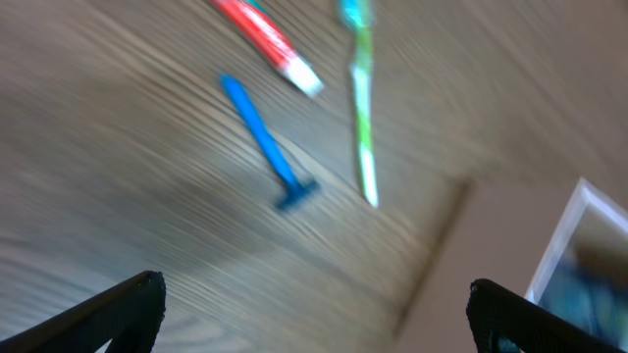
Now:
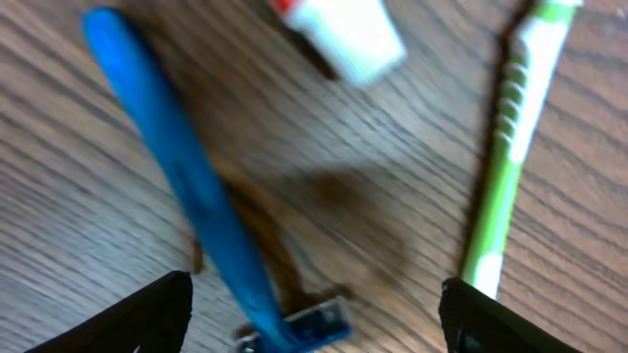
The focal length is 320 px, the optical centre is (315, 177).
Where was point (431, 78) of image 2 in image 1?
[340, 93]
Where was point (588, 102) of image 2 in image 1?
[397, 98]
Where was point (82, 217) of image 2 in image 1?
[219, 154]
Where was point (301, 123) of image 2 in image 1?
[297, 112]
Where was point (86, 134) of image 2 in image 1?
[222, 121]
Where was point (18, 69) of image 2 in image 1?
[201, 99]
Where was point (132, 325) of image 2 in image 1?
on the gripper
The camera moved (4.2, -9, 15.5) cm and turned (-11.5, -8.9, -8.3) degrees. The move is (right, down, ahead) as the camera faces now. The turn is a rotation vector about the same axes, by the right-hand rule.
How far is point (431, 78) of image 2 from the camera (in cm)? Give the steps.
Match in image 1: (340, 93)
Lens distortion: small
Corrected for the turn = (340, 93) rotated by (11.5, 8.9, 8.3) degrees = (413, 25)
Disparity in y = 25 - 78 = -53 px
Pixels from centre = 25 - 177 = -152 px
Depth = (focal length * move down - pixels from centre * move ahead) / disparity = (320 * (-9) - (-152) * 15.5) / (-53) = (-2880 - (-2356)) / (-53) = -524 / (-53) = 9.9 cm
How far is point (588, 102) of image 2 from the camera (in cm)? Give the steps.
Match in image 1: (397, 98)
Lens distortion: small
Corrected for the turn = (397, 98) rotated by (11.5, 8.9, 8.3) degrees = (478, 37)
Disparity in x = 478 - 588 = -110 px
Pixels from centre = 478 - 315 = 163 px
Depth = (focal length * move right - pixels from centre * move ahead) / disparity = (320 * 4.2 - 163 * 15.5) / (-110) = (1344 - 2526.5) / (-110) = -1182.5 / (-110) = 10.8 cm
